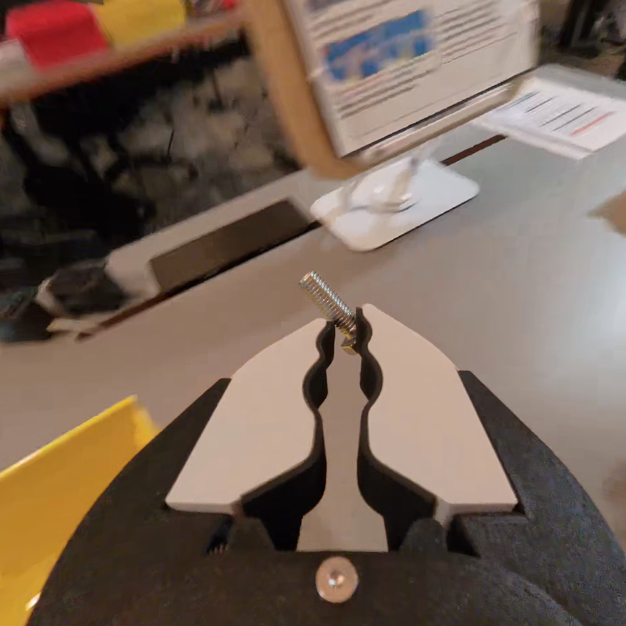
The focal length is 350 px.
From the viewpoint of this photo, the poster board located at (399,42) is 37.1 centimeters away.
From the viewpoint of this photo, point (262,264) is 52.7 centimeters away.
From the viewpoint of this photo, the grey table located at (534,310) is 37.7 centimeters away.
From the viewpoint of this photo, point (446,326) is 38.8 centimeters away.
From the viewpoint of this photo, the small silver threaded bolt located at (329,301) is 13.7 centimeters away.
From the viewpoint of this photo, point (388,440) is 7.3 centimeters away.
